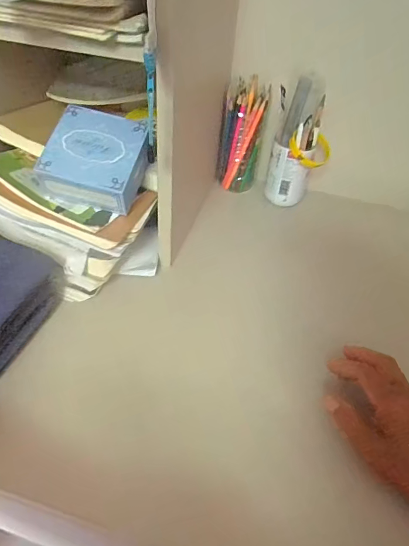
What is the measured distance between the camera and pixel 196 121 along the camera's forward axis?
2.188 feet

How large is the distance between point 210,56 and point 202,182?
0.201 m

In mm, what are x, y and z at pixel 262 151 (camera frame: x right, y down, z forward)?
(100, -209, 679)

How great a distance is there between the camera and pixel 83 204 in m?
0.468

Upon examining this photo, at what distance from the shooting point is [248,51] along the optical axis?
606 mm

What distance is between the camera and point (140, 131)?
46.4 cm

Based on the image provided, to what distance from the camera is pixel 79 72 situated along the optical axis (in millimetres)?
563

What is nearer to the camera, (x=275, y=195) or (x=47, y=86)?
(x=47, y=86)

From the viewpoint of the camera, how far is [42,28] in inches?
14.67

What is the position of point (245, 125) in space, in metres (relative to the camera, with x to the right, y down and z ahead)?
(0.063, -0.230, 0.618)

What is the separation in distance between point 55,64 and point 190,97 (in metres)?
0.208

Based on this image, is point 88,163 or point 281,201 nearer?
point 88,163

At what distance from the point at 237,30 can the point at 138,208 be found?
325mm

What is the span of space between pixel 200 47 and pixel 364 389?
1.749 ft

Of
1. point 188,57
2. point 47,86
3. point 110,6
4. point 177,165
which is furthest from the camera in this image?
point 177,165

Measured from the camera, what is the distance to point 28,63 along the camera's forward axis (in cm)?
52.7

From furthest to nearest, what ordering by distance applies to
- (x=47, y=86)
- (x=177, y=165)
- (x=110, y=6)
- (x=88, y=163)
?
1. (x=177, y=165)
2. (x=47, y=86)
3. (x=88, y=163)
4. (x=110, y=6)

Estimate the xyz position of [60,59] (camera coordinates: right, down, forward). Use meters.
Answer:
(-0.200, -0.296, 0.547)

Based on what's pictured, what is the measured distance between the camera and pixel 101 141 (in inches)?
17.73

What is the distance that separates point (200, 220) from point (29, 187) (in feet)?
1.150

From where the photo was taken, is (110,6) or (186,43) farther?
(186,43)

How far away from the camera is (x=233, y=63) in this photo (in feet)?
2.029

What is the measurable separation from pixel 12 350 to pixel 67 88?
38.0 cm
